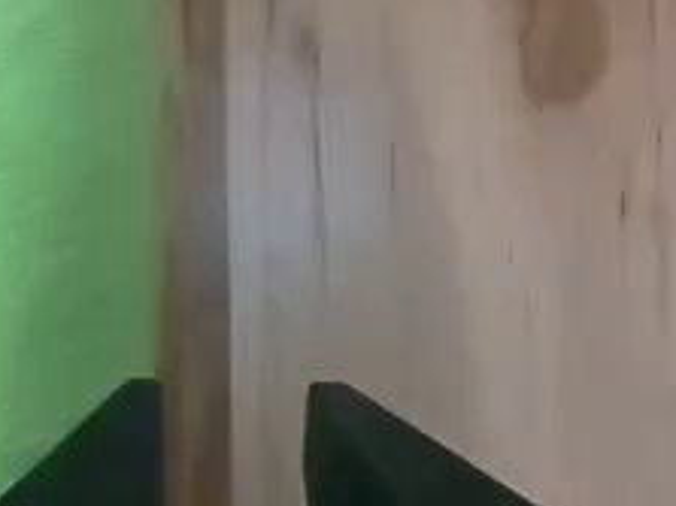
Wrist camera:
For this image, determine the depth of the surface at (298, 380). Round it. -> It's roughly 7 in from the lens.
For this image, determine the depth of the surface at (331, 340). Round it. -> It's roughly 7 in from the lens.
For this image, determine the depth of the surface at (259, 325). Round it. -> It's roughly 7 in from the lens.
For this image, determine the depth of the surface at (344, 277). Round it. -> It's roughly 7 in from the lens.
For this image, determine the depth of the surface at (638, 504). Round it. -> It's roughly 7 in from the lens.
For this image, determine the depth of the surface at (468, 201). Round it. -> It's roughly 7 in from the lens.
